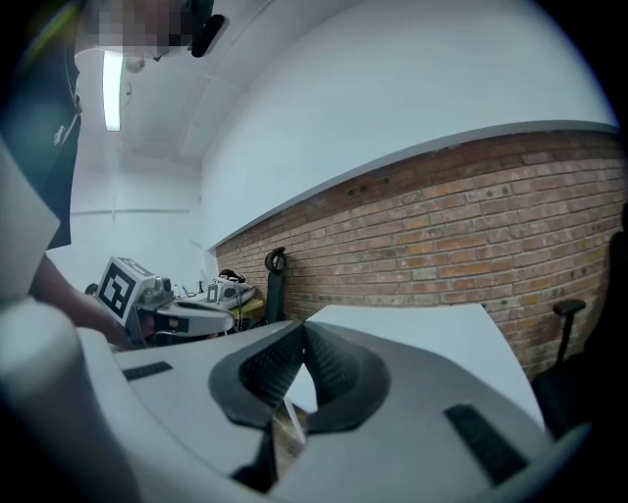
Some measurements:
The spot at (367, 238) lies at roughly 0.72 m from the camera.
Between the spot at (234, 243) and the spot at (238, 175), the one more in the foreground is the spot at (238, 175).
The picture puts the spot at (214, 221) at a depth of 1.66 m.
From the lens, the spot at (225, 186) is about 1.41 m away.
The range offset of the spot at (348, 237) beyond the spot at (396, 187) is 0.17 m.
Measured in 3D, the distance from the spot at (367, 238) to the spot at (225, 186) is 1.54 m.
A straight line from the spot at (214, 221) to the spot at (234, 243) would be 0.42 m long.
